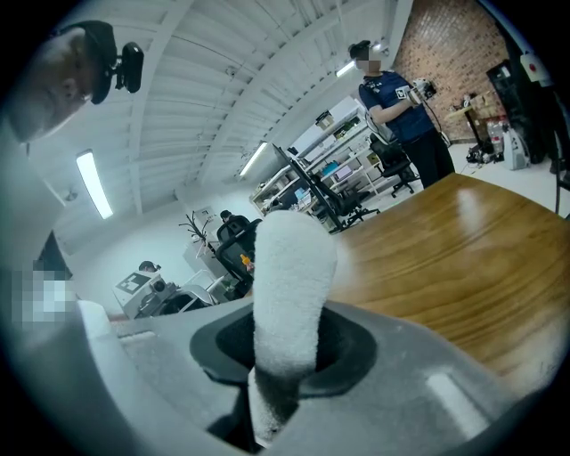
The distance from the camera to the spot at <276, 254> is 7 centimetres.
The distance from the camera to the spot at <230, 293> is 191 centimetres.
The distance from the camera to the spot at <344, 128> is 257 centimetres.
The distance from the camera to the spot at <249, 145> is 322 centimetres.
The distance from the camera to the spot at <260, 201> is 427 centimetres.
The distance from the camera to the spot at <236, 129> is 235 centimetres.
